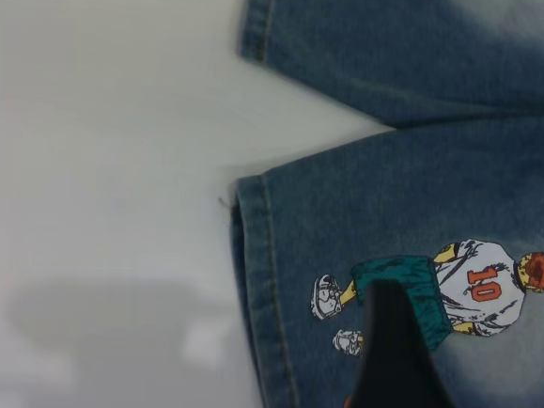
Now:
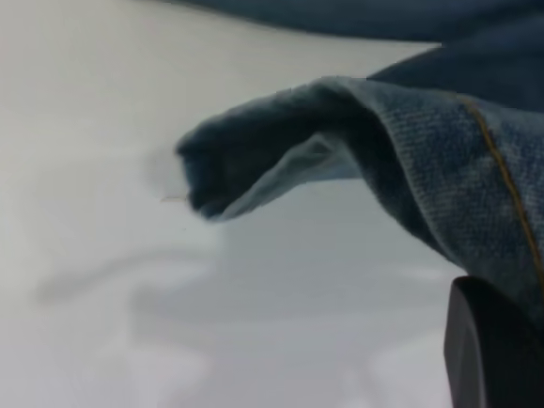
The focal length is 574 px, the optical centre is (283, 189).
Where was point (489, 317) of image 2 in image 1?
on the gripper
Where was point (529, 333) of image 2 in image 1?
on the gripper
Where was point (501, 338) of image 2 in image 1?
on the gripper
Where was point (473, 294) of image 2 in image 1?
on the gripper
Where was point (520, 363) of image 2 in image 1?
on the gripper
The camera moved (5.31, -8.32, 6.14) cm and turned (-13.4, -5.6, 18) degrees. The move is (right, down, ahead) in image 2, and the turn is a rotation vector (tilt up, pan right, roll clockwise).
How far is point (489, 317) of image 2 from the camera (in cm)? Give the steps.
In image 1: it moves with the camera, so can't triangulate
Depth ≈ 10.8 cm
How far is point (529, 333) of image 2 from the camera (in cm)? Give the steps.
In image 1: it moves with the camera, so can't triangulate
Depth ≈ 10.2 cm
